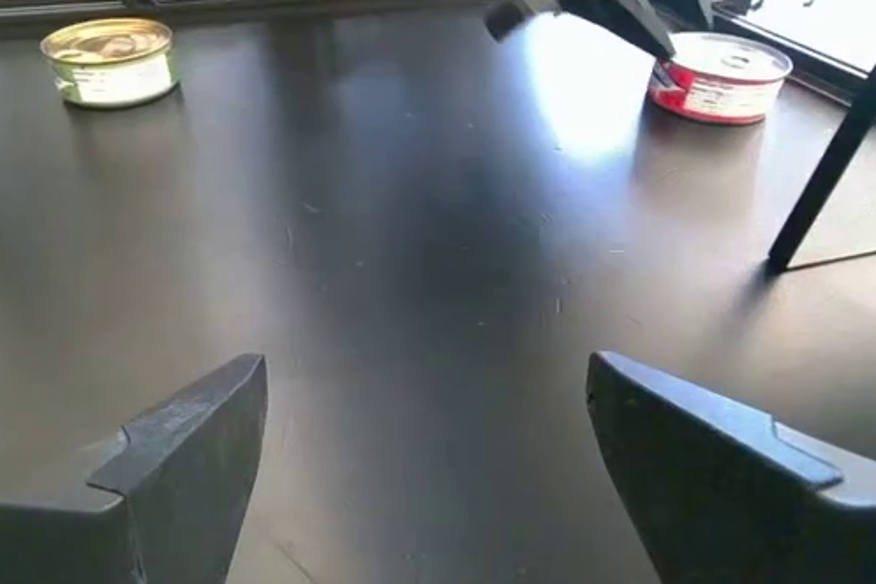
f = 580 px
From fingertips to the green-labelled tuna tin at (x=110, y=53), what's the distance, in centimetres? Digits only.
38.4
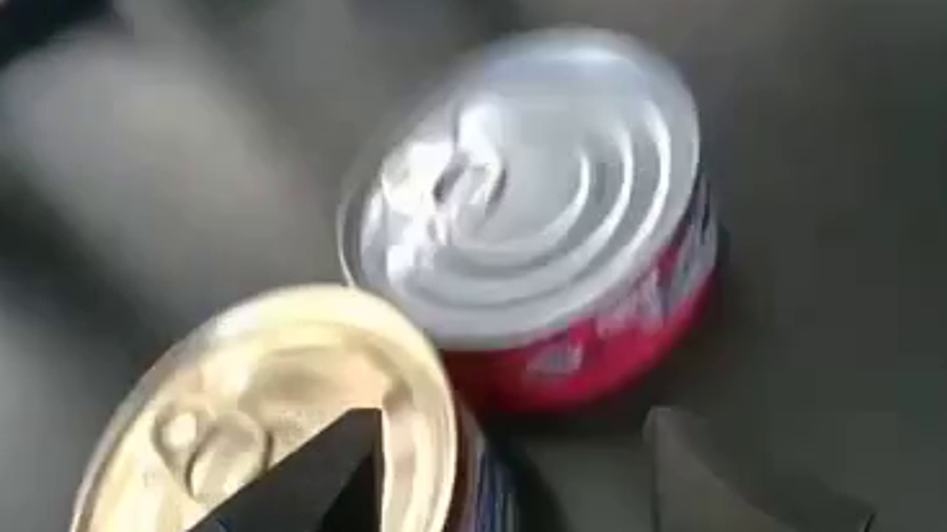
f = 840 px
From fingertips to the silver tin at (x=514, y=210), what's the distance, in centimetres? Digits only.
8.3
